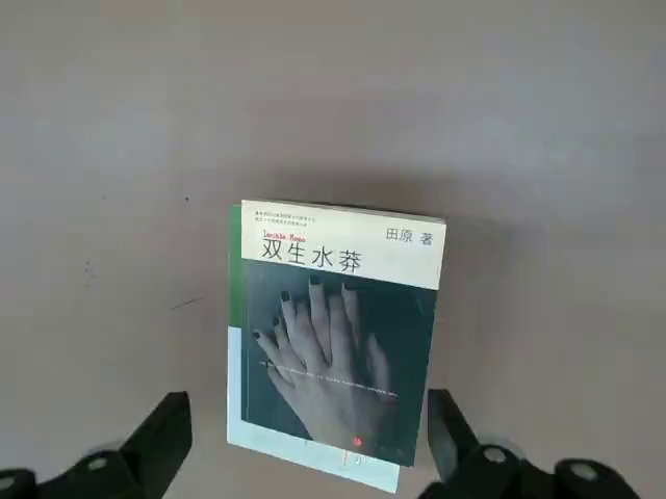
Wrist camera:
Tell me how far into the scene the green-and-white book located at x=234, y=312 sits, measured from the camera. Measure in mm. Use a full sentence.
The picture puts the green-and-white book located at x=234, y=312 at a depth of 369 mm.
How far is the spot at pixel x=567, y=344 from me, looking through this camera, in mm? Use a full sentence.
In camera coordinates, the spot at pixel x=567, y=344 has a depth of 339 mm.
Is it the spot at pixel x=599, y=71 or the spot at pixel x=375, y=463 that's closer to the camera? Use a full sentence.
Comparing the spot at pixel x=599, y=71 and the spot at pixel x=375, y=463, the smaller distance from the camera belongs to the spot at pixel x=599, y=71.
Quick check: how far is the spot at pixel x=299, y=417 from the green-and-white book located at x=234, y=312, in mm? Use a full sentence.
The green-and-white book located at x=234, y=312 lies at a distance from the spot at pixel x=299, y=417 of about 111 mm.
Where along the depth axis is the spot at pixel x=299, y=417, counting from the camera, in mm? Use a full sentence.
The depth at the spot at pixel x=299, y=417 is 362 mm.
